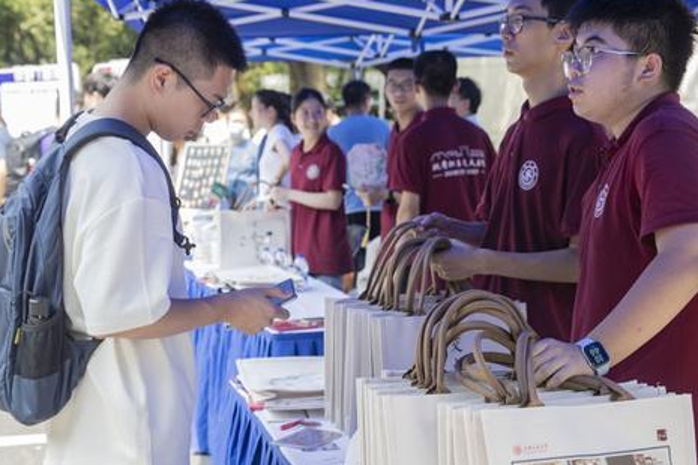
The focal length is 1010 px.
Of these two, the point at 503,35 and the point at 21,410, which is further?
the point at 503,35

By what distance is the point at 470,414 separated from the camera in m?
1.41

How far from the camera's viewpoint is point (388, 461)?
5.06 feet

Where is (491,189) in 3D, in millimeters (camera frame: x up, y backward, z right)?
(128, -3042, 427)

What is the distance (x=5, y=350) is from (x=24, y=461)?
3.53m

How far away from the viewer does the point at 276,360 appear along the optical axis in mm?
3006

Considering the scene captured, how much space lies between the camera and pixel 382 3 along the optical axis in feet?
24.7

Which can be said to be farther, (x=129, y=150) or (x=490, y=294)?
(x=129, y=150)

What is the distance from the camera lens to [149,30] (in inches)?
85.6

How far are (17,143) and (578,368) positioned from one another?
6.30 metres

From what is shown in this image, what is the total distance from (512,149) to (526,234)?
0.83 ft

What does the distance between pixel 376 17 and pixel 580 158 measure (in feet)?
19.2

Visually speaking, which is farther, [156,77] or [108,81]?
[108,81]

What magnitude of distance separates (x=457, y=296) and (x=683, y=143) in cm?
47

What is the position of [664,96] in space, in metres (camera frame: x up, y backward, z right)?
(0.25, -1.86, 0.57)

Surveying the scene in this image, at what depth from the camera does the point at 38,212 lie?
6.48 ft

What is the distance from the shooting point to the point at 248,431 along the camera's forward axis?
2886 millimetres

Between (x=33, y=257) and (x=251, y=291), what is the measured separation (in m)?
0.48

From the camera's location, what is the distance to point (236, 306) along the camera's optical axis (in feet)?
7.10

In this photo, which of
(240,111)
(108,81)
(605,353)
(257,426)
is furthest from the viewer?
(240,111)

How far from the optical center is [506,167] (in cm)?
290

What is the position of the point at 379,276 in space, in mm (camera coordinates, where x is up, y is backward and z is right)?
(-98, -2238, 66)

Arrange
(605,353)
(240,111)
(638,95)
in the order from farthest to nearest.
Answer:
(240,111) → (638,95) → (605,353)
